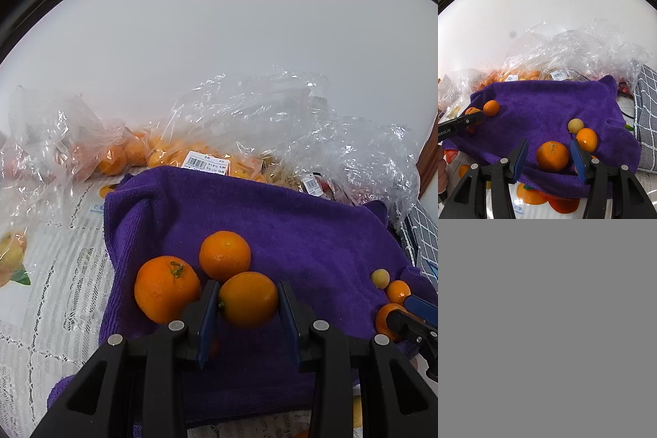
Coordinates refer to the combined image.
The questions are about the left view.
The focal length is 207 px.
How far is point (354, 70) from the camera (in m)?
0.282
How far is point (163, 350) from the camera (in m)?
0.060
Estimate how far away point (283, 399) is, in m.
0.079
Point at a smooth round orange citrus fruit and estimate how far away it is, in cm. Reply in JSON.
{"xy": [249, 300], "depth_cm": 10.2}
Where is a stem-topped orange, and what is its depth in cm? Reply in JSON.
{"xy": [167, 288], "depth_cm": 10.6}
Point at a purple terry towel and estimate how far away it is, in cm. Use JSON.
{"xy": [285, 229], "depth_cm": 24.1}
